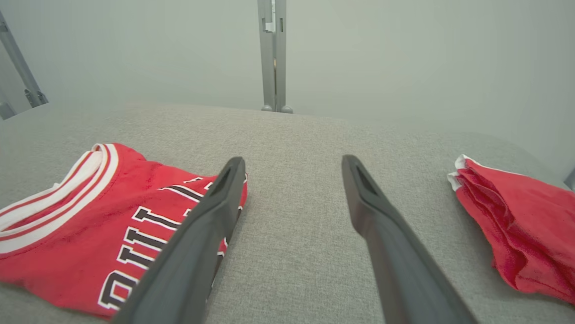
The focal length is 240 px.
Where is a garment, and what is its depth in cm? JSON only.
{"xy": [71, 243], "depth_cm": 20.8}
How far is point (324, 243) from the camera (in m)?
0.243
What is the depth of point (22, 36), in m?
0.854
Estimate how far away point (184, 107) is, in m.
0.521
